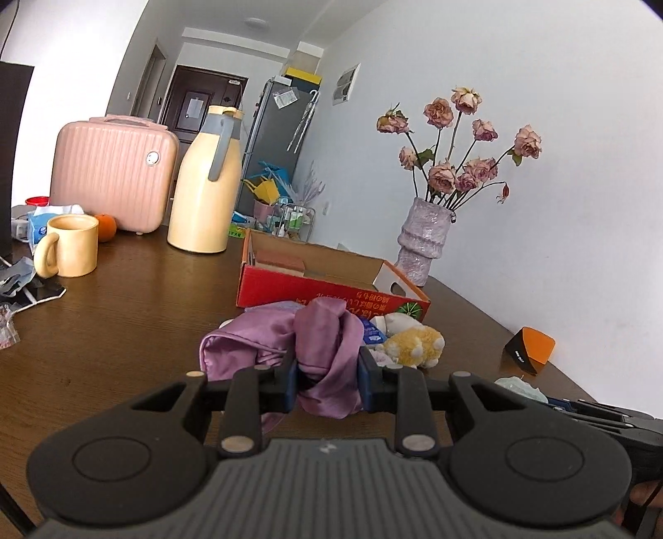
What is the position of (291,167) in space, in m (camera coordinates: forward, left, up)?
(3.173, 0.413, 1.173)

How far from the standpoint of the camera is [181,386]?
8.3 centimetres

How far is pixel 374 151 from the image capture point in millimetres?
1656

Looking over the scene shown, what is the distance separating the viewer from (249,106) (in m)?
4.114

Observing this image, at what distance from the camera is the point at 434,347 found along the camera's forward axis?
426 millimetres

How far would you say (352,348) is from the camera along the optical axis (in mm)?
130

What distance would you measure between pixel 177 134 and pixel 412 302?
4759 millimetres

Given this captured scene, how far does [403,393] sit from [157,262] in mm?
552

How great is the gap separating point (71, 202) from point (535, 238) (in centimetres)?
115.0

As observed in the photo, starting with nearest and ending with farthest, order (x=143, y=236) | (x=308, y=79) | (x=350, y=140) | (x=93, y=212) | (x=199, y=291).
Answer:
(x=199, y=291) < (x=93, y=212) < (x=143, y=236) < (x=350, y=140) < (x=308, y=79)

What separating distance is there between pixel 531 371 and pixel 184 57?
5.260 meters

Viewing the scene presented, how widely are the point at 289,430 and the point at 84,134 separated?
2.206 feet

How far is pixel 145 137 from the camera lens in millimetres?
513

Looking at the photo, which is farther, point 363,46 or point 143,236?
point 363,46

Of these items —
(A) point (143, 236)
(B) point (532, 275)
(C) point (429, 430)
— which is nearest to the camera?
(C) point (429, 430)

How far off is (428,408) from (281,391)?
0.046m

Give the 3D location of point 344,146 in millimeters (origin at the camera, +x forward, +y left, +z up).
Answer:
(2080, -104, 932)

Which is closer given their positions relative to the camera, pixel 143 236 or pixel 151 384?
pixel 151 384

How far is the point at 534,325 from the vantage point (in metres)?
0.682

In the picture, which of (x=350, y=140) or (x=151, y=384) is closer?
(x=151, y=384)

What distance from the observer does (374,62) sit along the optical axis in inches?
70.87

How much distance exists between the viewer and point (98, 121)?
480 mm

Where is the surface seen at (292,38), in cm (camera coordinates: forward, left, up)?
(316.5, 48.2, 311.5)
